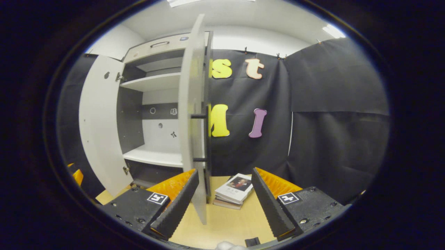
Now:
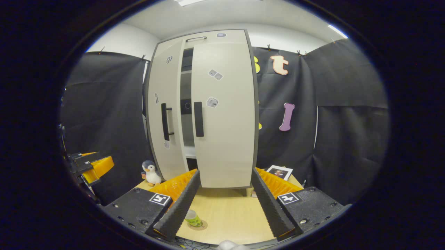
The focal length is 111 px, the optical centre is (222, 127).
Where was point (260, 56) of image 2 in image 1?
[234, 59]
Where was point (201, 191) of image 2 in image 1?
hidden
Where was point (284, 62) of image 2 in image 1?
[260, 66]
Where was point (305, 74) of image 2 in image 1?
[281, 78]
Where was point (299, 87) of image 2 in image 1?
[274, 92]
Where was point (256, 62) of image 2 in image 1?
[229, 66]
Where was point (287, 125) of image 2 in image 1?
[258, 132]
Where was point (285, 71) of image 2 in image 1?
[259, 75]
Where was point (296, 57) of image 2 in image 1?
[274, 61]
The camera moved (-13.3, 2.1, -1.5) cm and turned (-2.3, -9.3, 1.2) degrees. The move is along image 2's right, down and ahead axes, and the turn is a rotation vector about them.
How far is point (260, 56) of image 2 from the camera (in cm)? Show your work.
In image 1: (234, 59)
Lens distortion: too large to triangulate
Depth: about 83.8 cm
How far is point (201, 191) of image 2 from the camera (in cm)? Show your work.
In image 1: hidden, so can't triangulate
Depth: about 62.7 cm
